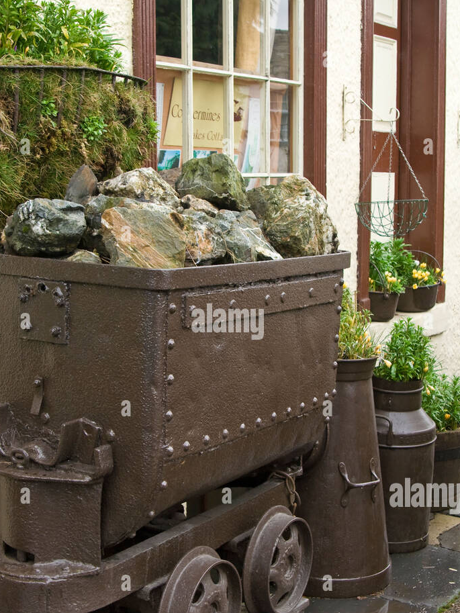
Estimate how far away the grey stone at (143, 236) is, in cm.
255.9
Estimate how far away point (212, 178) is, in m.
3.145
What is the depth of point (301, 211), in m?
3.176
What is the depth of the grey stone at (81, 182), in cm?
280.5
